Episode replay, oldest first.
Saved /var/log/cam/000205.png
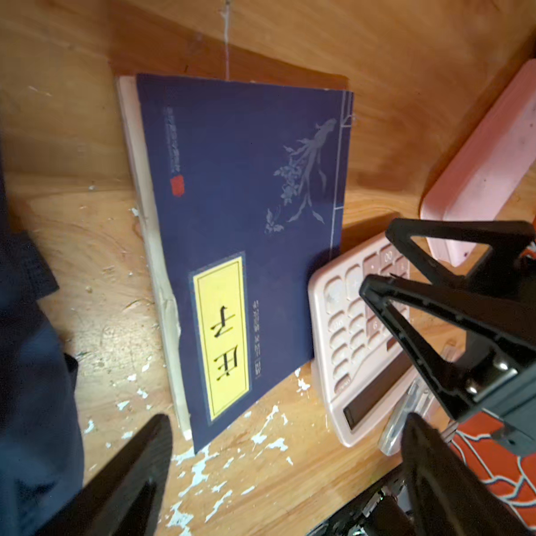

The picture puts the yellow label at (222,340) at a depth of 17 centimetres.
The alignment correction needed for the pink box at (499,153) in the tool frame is 20 centimetres right and 4 centimetres up.
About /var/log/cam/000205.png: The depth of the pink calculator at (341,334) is 23 centimetres.
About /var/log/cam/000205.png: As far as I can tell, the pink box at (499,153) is 28 centimetres from the camera.
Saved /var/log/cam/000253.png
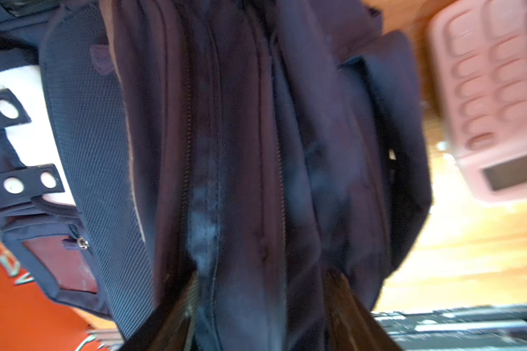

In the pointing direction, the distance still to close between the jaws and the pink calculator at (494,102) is 8 centimetres.
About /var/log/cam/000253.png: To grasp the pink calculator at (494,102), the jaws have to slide right.
